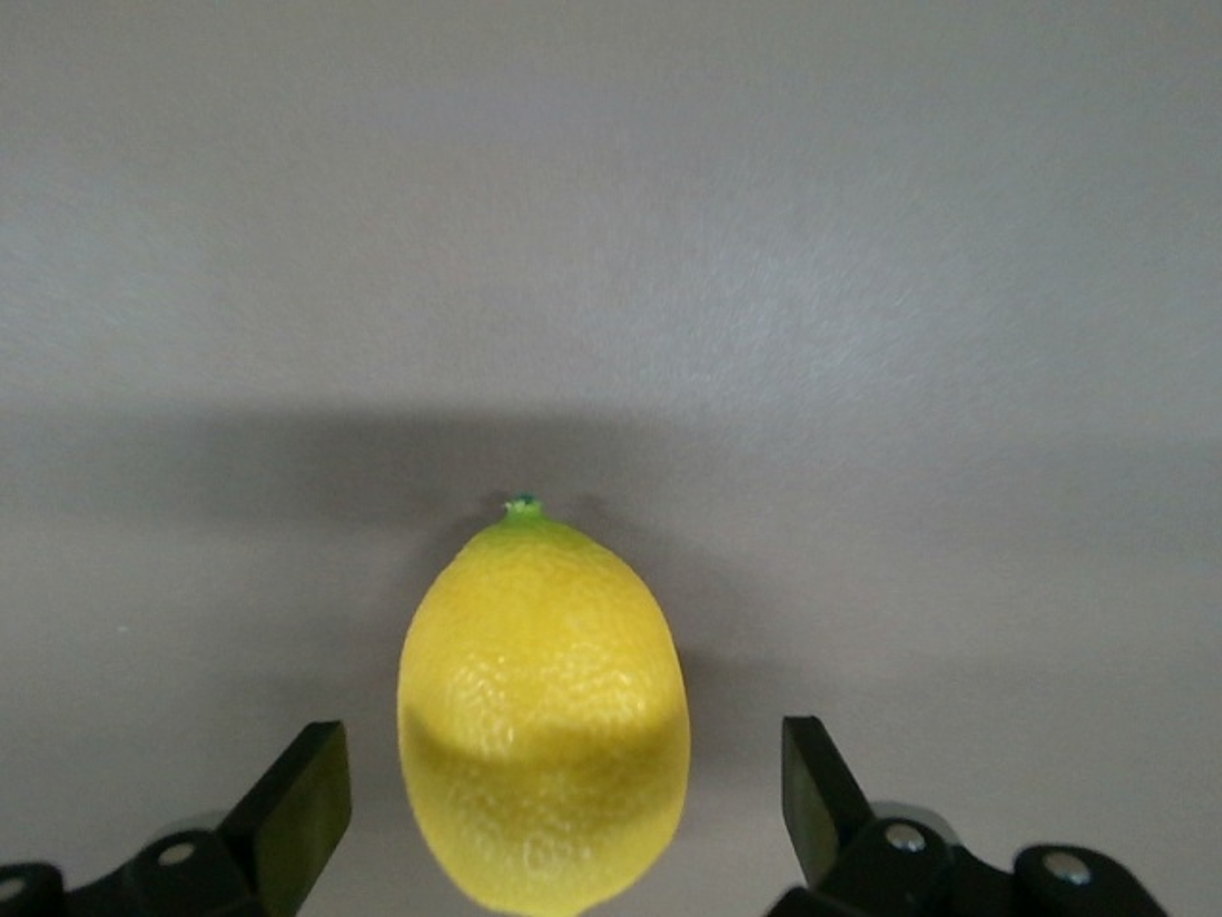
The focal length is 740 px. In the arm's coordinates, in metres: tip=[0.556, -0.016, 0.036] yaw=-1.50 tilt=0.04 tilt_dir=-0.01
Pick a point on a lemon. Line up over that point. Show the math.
Lemon: pixel (545, 717)
Spot straight below the gripper: (567, 730)
Gap right in the picture ≈ -0.003 m
Gap up in the picture ≈ 0.010 m
Picture right, in the arm's axes = (cos(yaw), sin(yaw)) = (cos(-1.50), sin(-1.50)) = (0.071, -0.997)
Picture up, in the arm's axes = (-sin(yaw), cos(yaw)) = (0.997, 0.071)
Move = gap right × picture right + gap up × picture up = -0.003 × (0.071, -0.997) + 0.010 × (0.997, 0.071) = (0.010, 0.004) m
Target = tip + move = (0.556, -0.016) + (0.010, 0.004) = (0.566, -0.012) m
Distance to move = √(0.010² + 0.004²) = 0.011 m
Lined up before moving (within 0.02 m)? 0.011 < 0.02, so yes
